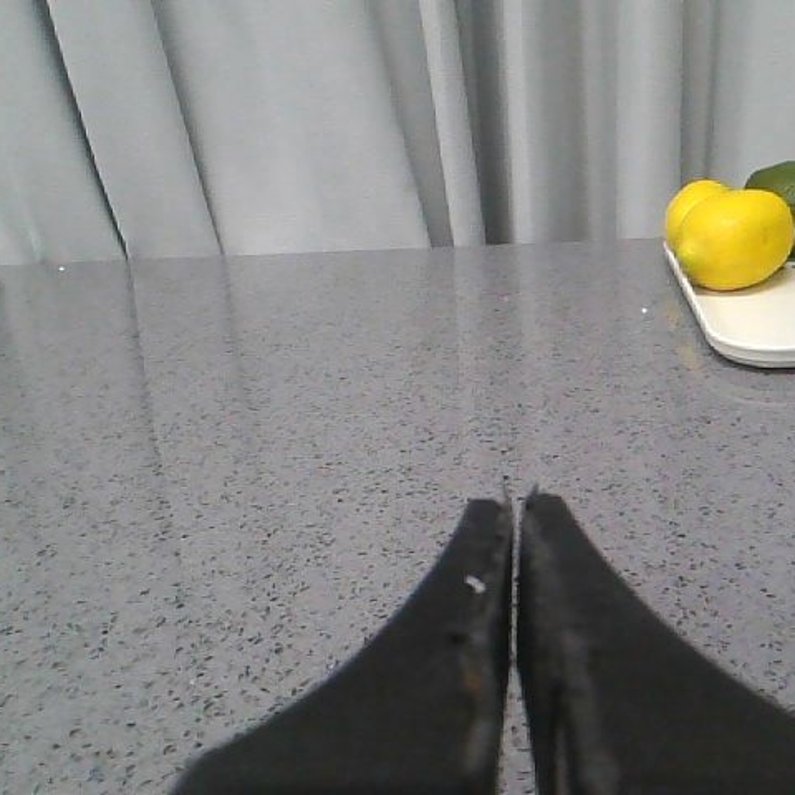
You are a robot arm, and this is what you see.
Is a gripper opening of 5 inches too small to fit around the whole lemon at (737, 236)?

No

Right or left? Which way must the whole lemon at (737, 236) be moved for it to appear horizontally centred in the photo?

Left

